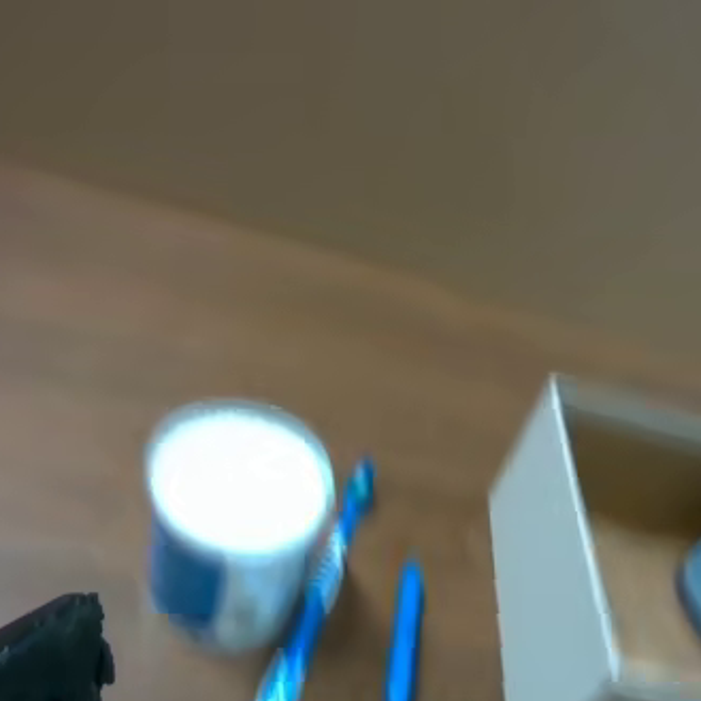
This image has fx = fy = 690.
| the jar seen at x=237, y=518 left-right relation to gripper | left |
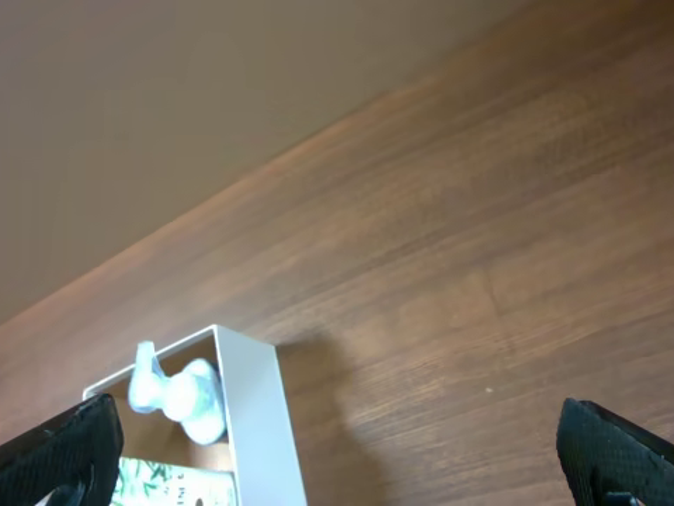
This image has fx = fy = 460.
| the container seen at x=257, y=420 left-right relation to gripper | left |
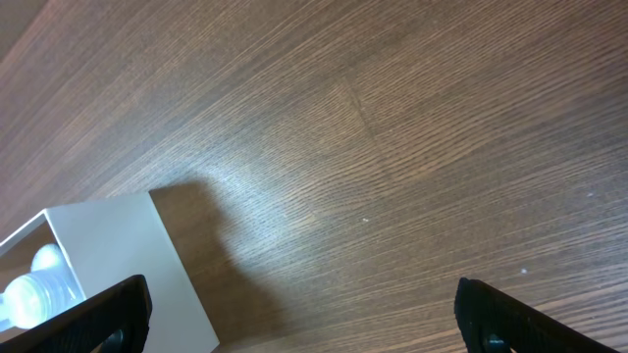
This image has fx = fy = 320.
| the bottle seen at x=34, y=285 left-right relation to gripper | left |
